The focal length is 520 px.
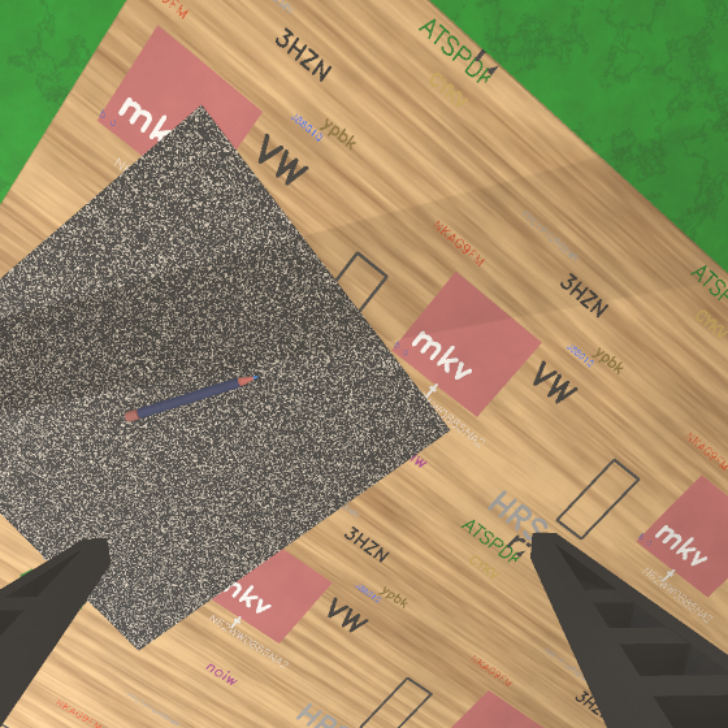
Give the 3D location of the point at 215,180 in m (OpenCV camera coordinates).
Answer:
(-0.107, -0.133, 0.377)

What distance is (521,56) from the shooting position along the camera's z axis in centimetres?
99.9

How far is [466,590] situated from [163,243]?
376 millimetres

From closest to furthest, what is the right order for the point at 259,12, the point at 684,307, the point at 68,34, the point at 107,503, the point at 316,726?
the point at 259,12 → the point at 684,307 → the point at 107,503 → the point at 316,726 → the point at 68,34

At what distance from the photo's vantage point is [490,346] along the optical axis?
0.405 metres

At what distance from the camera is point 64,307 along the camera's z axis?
39.6 cm

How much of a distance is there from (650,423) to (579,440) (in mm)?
58

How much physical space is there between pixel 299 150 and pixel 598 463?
1.108 ft

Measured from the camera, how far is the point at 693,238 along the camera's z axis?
107.5cm

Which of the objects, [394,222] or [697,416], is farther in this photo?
[697,416]

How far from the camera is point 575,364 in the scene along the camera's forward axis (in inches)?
16.11

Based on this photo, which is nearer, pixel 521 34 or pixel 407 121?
pixel 407 121

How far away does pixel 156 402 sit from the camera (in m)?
0.413

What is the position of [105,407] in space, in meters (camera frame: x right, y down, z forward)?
(-0.204, 0.034, 0.413)

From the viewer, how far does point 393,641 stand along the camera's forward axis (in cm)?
46.2

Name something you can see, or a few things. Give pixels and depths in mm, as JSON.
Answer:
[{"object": "pen", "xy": [187, 398], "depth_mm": 404}]

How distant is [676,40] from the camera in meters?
0.996

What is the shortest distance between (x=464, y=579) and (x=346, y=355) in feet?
0.723
